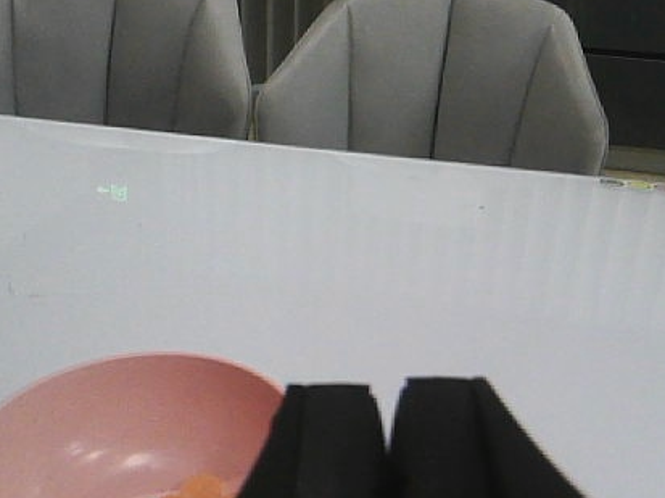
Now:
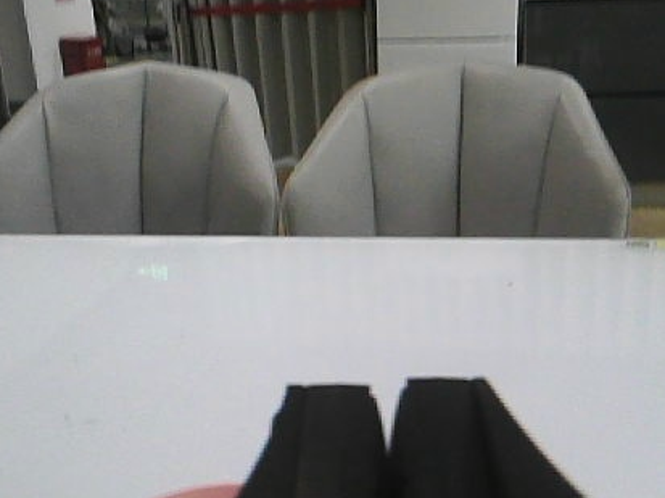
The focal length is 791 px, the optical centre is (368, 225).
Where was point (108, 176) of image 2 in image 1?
[74, 64]
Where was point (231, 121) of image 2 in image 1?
[208, 19]
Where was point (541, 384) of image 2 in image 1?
[506, 300]
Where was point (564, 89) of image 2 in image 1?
[554, 21]
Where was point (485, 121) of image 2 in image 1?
[471, 47]
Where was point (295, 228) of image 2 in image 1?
[266, 136]
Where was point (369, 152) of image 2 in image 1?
[349, 66]
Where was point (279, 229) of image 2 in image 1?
[249, 137]
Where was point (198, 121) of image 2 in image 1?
[174, 15]
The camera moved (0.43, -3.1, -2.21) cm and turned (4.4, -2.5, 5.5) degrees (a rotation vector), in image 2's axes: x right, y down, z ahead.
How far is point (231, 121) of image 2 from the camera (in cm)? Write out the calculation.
In image 1: (208, 19)
Lens distortion: small
Corrected for the turn = (208, 19) rotated by (-4.4, 2.5, -5.5) degrees = (230, 98)
Shift in y = 98 − 121 = -23 px
Pixels from centre = 98 − 225 = -127 px
Depth = (focal length × move down − pixels from centre × move ahead) ÷ shift = (791 × (-3.1) − (-127) × (-2.21)) ÷ (-23) = (-2452.1 − 280.67) ÷ (-23) = -2732.77 ÷ (-23) = 118.8 cm
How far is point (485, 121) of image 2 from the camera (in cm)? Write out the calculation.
In image 1: (471, 47)
Lens distortion: small
Corrected for the turn = (471, 47) rotated by (-4.4, 2.5, -5.5) degrees = (490, 98)
Shift in y = 98 − 121 = -23 px
Pixels from centre = 98 − 225 = -127 px
Depth = (focal length × move down − pixels from centre × move ahead) ÷ shift = (791 × (-3.1) − (-127) × (-2.21)) ÷ (-23) = (-2452.1 − 280.67) ÷ (-23) = -2732.77 ÷ (-23) = 118.8 cm
